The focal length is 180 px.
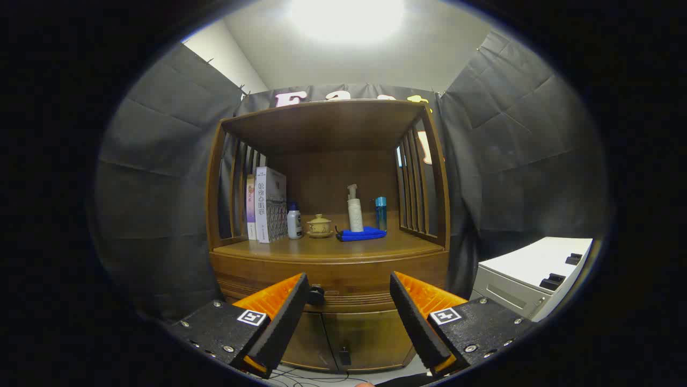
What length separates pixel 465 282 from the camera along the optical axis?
3.102ft

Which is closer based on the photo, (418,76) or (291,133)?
(291,133)

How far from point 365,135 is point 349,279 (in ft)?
1.847

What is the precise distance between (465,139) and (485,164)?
30.6 centimetres

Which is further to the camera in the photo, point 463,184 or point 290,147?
point 463,184

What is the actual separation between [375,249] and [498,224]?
916 millimetres

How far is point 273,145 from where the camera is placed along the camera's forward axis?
0.649 m

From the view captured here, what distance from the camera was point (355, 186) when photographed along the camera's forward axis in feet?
2.280

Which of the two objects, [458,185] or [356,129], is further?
[458,185]

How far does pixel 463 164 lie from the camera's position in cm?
104.7

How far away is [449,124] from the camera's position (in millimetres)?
1154

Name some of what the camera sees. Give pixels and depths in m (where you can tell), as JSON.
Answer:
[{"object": "countertop", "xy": [322, 248]}, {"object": "lidded cup", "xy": [320, 225], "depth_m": 0.602}, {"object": "blue cloth", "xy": [362, 234], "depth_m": 0.546}, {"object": "drawer", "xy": [343, 279], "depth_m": 0.323}, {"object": "pump bottle", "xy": [355, 209], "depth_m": 0.612}, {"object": "small dark knob", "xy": [315, 294], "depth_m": 0.286}]

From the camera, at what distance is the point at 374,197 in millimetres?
724

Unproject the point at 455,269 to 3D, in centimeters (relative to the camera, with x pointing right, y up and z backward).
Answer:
(80.7, -59.6, -105.1)

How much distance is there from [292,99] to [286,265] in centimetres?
161.1

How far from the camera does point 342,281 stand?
0.323m

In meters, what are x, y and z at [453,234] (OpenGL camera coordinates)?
(0.752, -0.281, -1.087)

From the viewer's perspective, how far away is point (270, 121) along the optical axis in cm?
47.9
